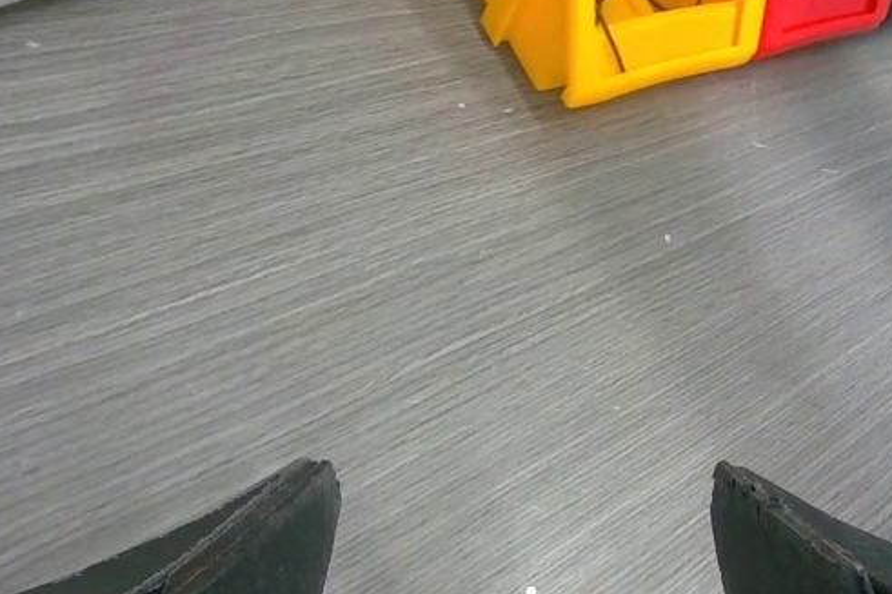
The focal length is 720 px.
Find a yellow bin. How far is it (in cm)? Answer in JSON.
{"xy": [600, 29], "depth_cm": 28.0}
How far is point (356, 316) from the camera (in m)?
0.25
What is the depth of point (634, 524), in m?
0.27
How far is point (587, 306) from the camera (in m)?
0.29
